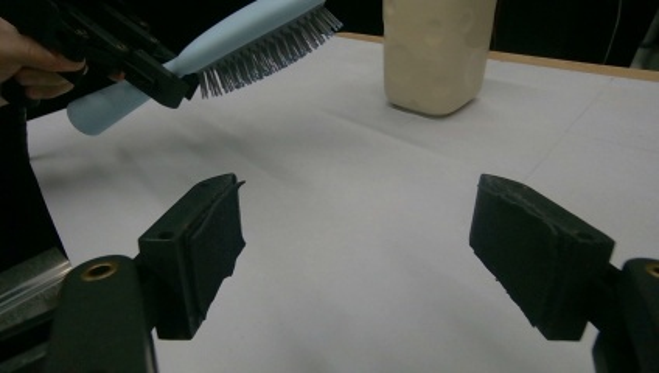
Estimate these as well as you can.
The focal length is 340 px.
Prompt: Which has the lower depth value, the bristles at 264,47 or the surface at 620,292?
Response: the surface at 620,292

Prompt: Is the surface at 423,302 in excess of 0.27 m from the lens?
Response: no

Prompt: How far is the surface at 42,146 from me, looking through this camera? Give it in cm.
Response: 35.7 cm

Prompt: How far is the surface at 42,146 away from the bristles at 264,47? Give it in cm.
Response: 29.2 cm

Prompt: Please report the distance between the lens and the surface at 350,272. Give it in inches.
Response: 7.5 in

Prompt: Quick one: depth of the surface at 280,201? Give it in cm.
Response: 24.7 cm

